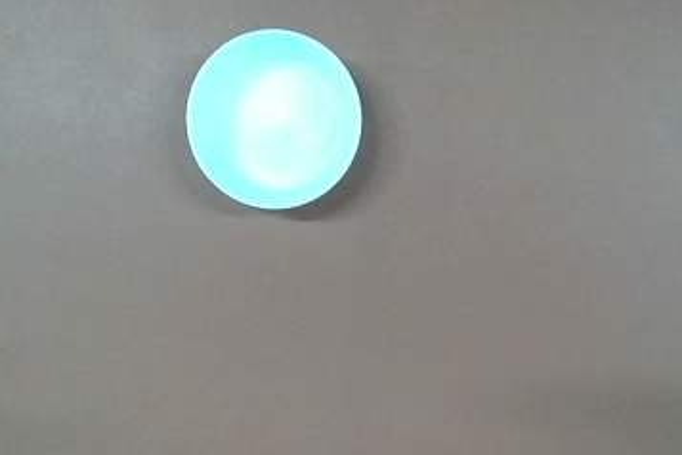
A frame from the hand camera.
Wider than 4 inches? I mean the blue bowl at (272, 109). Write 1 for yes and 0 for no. 1
